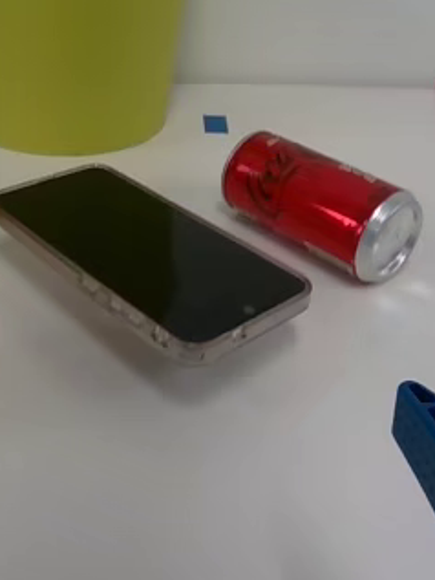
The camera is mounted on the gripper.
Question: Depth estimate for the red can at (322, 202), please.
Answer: 38.6 centimetres

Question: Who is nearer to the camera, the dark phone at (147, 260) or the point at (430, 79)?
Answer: the dark phone at (147, 260)

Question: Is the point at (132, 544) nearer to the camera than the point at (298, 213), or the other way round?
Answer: the point at (132, 544)

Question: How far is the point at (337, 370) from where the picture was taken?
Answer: 34.1 centimetres

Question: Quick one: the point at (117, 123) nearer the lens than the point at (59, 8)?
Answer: no

